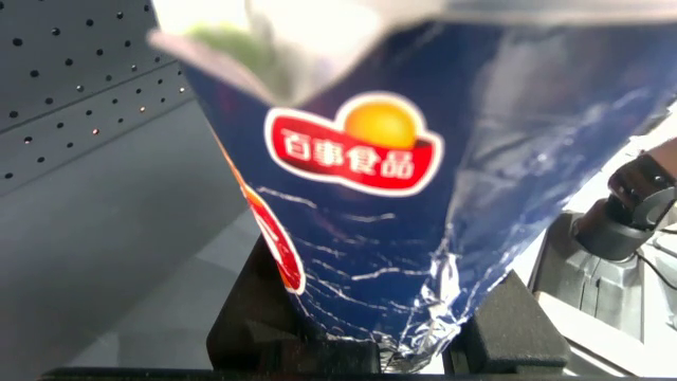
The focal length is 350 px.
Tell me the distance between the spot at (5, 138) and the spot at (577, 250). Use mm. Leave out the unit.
643

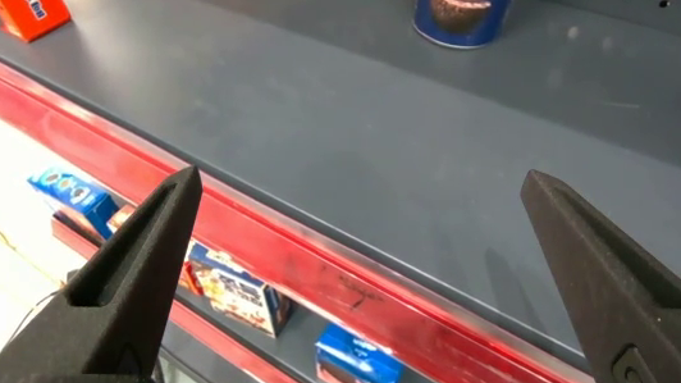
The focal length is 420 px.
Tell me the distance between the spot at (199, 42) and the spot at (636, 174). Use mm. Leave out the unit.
278

